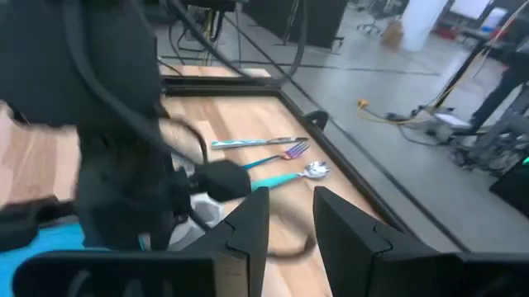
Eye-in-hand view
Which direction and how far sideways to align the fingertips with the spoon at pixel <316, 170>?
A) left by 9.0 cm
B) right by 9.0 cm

B

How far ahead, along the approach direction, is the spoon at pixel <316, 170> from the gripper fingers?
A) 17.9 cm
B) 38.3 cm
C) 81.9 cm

B

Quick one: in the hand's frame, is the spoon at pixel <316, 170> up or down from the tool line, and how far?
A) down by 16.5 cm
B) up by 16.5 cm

A

